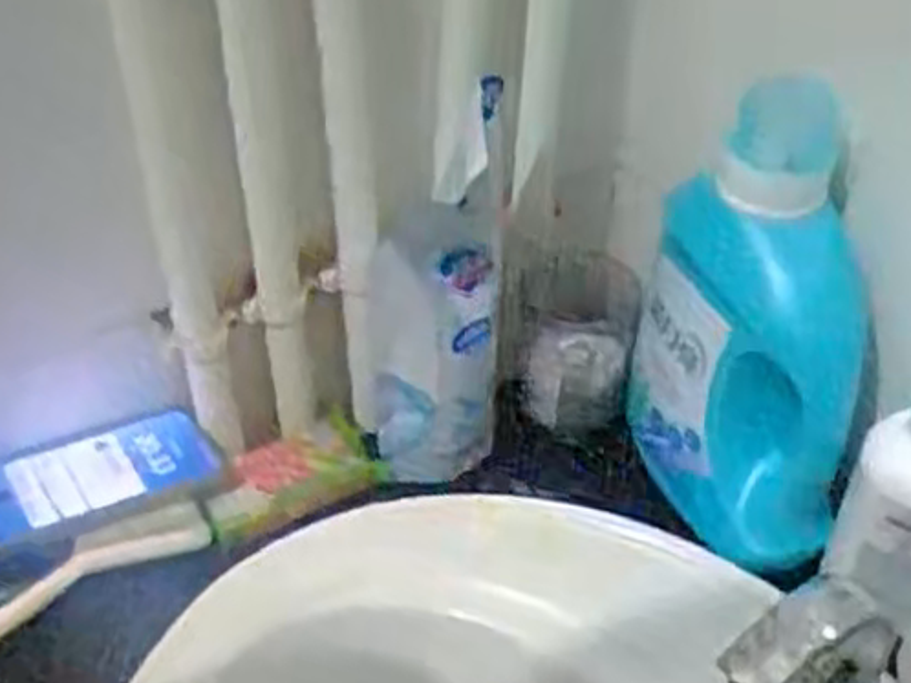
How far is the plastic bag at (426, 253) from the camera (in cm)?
75.4
